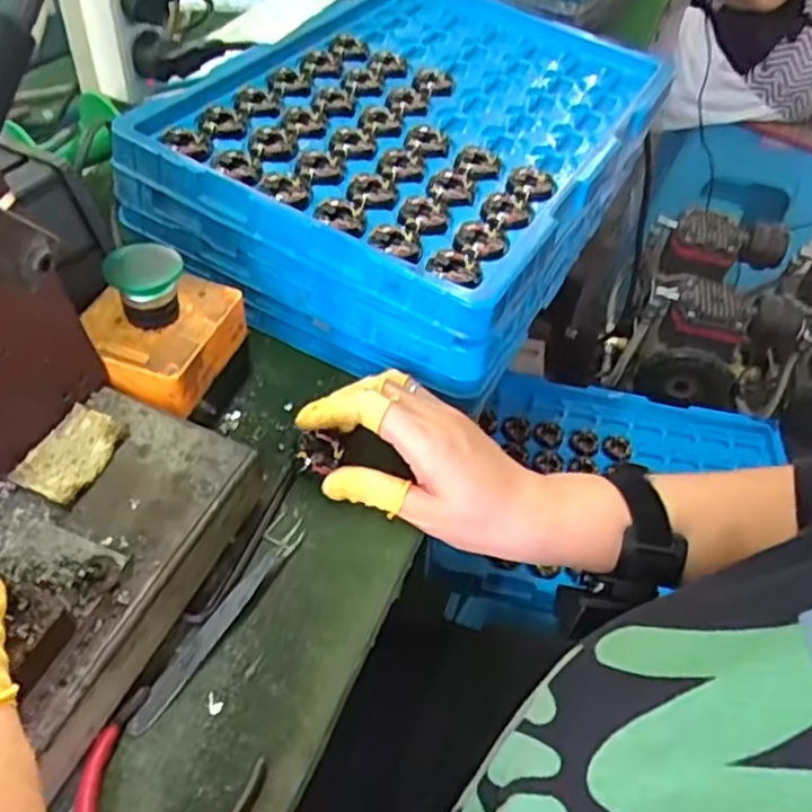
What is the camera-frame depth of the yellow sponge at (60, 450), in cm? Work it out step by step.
Opposite edges: (111, 416), (35, 493)
Actual size across the line of sight ≈ 5.2 cm
Size in the image = sqrt((111 - 35)^2 + (493 - 416)^2) = 108 px
Focal length ≈ 720 px
Depth = focal length * actual size / size in the image = 720 * 5.2 / 108 = 34.7 cm
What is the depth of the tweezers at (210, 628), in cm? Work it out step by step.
Opposite edges: (300, 514), (132, 737)
Actual size across the line of sight ≈ 13.6 cm
Size in the image = sqrt((300 - 132)^2 + (737 - 514)^2) = 279 px
Depth = focal length * actual size / size in the image = 720 * 13.6 / 279 = 35.1 cm
